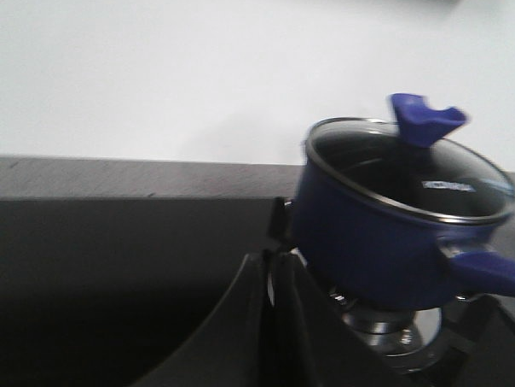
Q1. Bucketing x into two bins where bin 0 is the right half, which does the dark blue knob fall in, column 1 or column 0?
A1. column 0

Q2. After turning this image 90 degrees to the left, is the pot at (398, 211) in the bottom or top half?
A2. top

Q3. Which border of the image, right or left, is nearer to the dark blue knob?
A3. right

